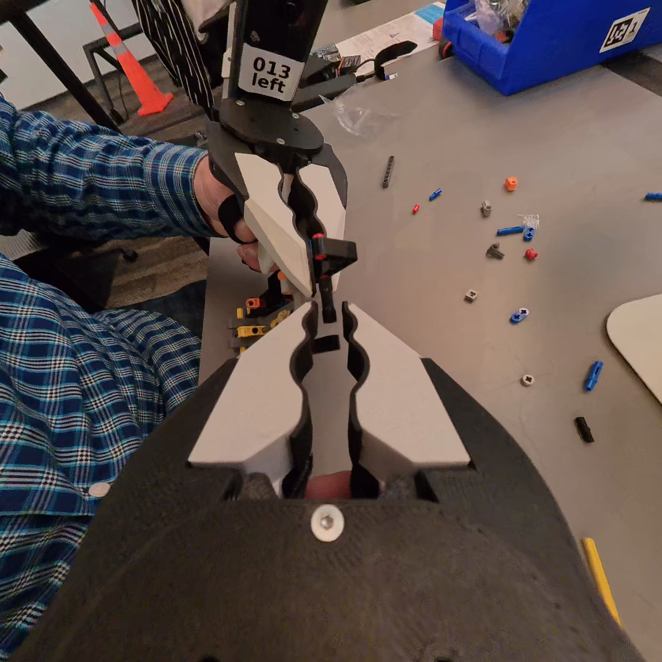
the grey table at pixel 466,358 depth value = 231 mm.
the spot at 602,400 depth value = 195 mm.
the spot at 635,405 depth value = 190 mm.
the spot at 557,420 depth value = 196 mm.
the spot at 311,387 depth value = 251 mm.
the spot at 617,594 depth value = 151 mm.
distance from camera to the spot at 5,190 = 285 mm.
